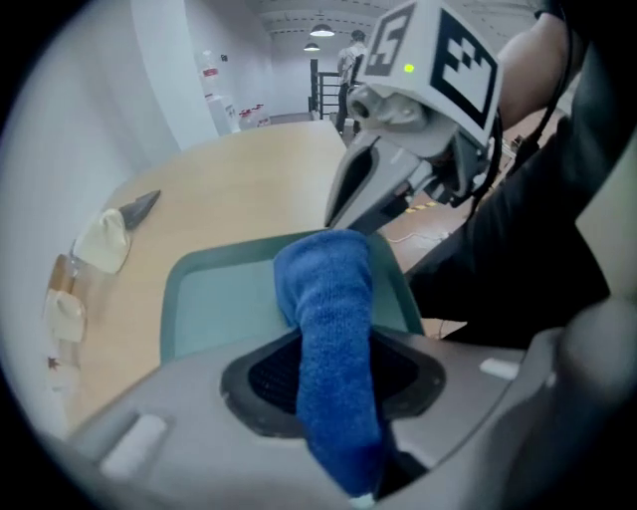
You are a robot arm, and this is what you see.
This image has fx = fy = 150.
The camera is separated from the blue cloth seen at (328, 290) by 7.8 centimeters.
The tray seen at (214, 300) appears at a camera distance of 11.9 centimeters.
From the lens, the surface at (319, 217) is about 17.1 centimeters away.
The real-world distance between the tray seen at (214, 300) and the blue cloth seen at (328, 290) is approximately 11.6 centimeters.
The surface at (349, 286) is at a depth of 8.1 centimeters.
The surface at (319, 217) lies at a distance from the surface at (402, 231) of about 108.7 centimeters.
